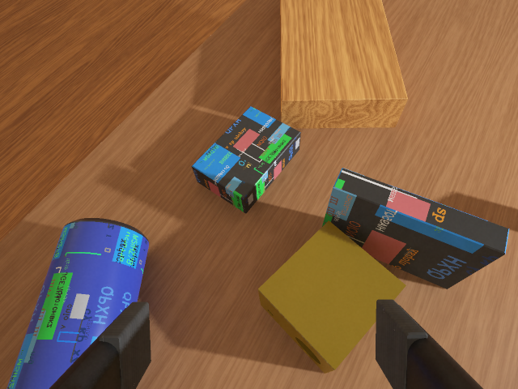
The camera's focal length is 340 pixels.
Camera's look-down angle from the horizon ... 60°
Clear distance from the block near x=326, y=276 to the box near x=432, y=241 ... 0.7 cm
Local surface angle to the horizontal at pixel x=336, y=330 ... 0°
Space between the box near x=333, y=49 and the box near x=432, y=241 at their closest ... 10.7 cm
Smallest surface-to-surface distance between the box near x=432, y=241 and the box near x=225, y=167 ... 6.4 cm
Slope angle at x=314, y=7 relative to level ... 0°
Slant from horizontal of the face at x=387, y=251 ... 90°
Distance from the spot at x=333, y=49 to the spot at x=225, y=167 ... 18.2 cm
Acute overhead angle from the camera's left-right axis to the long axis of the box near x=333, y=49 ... 89°
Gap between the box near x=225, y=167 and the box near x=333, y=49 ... 1.3 cm
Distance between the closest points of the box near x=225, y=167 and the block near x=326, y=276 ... 6.9 cm
